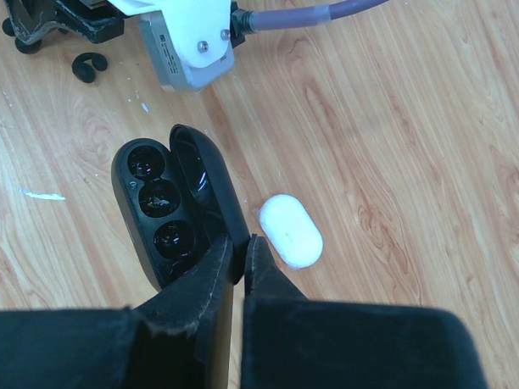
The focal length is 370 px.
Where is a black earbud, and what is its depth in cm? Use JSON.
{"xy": [83, 71], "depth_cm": 28.4}
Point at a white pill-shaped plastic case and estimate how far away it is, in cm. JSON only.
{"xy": [292, 233], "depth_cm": 30.7}
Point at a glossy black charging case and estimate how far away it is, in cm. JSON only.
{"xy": [178, 202], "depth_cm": 14.1}
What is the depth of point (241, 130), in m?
0.32
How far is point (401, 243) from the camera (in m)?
0.36
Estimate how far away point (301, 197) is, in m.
0.34
